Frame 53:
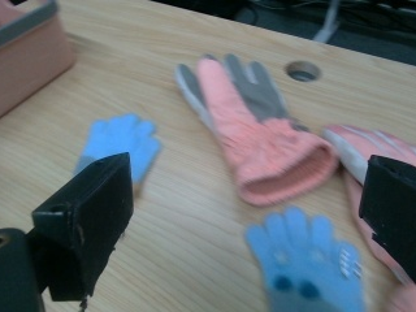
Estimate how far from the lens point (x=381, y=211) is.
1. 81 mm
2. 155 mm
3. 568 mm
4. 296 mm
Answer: 1
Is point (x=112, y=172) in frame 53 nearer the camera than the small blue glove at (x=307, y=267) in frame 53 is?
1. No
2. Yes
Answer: 2
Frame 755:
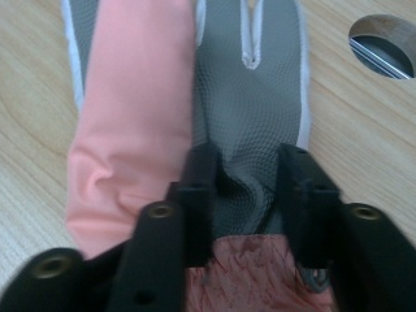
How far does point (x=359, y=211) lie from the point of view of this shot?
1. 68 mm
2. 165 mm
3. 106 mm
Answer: 1
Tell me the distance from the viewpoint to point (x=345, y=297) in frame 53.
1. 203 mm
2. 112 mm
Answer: 1
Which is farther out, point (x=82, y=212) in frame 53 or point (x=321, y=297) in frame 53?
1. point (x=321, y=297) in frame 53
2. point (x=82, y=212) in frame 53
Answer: 1
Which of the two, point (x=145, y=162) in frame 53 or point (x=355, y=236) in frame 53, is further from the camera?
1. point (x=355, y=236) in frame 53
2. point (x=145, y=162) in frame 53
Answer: 2
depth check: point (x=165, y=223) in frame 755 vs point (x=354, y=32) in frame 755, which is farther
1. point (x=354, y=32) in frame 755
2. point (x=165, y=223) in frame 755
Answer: 1
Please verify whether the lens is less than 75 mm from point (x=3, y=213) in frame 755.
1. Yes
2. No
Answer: 2
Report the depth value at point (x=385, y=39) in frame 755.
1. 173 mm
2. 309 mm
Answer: 1
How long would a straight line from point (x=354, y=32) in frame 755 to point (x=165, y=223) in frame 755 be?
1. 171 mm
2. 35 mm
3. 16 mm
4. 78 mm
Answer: 1
